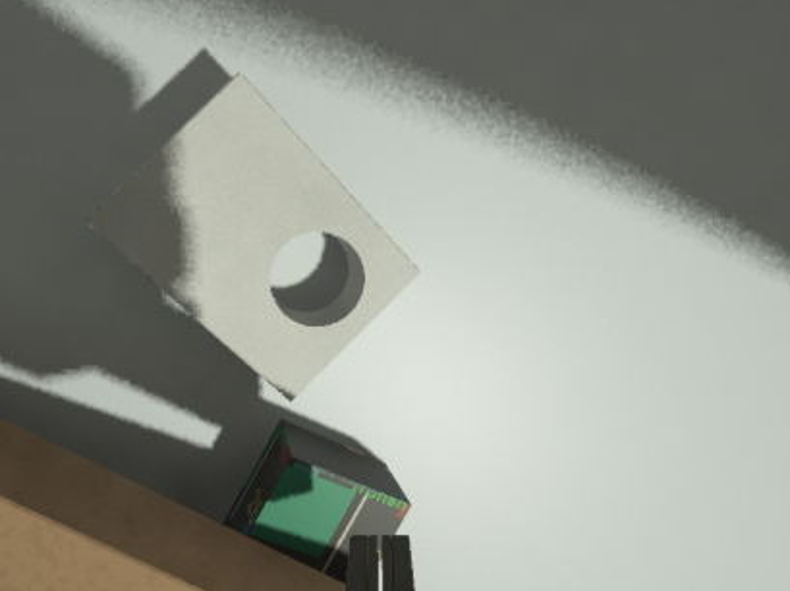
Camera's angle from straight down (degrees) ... 20°
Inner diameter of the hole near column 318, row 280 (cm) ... 2.3 cm
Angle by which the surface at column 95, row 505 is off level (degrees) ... 90°
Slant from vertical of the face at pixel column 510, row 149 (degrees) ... 90°
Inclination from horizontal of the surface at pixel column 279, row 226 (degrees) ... 0°
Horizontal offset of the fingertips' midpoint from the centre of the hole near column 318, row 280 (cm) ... 5.4 cm
